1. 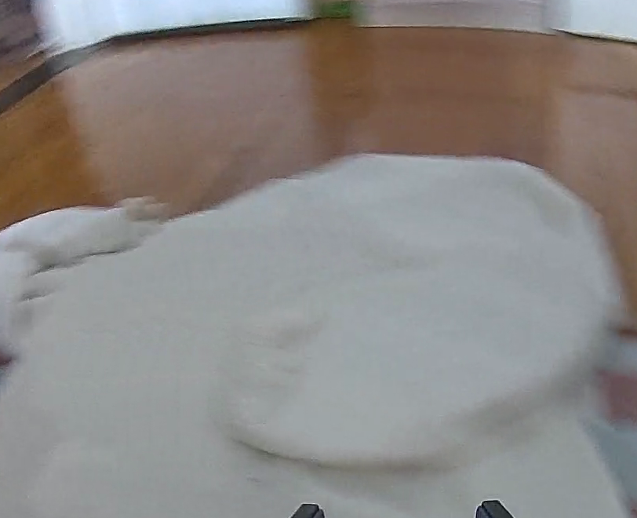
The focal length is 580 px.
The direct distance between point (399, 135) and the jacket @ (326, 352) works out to 449 millimeters.
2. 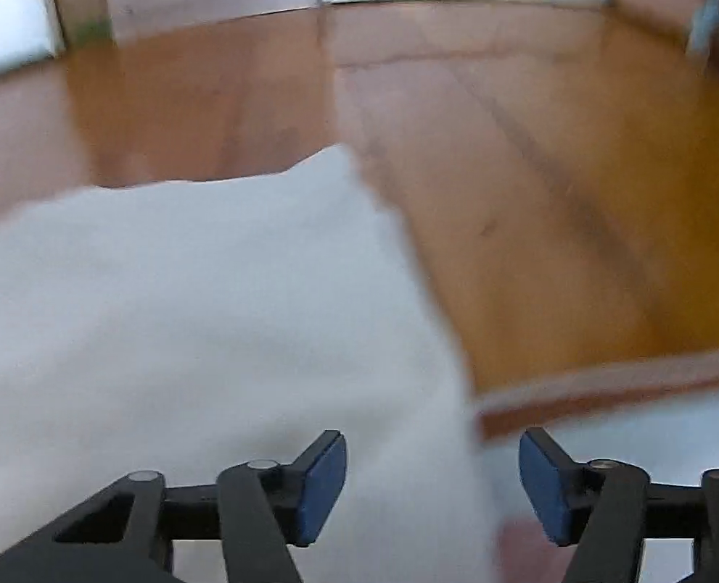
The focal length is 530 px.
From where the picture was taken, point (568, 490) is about 90 millimeters away.
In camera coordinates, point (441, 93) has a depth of 582 millimeters.
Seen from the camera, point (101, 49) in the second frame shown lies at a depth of 996 millimeters.
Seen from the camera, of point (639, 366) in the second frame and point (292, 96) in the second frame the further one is point (292, 96) in the second frame.
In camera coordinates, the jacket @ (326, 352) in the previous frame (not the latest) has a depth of 399 millimeters.
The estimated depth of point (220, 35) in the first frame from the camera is 1475 millimeters.
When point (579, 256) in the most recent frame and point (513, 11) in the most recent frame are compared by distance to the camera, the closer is point (579, 256) in the most recent frame.
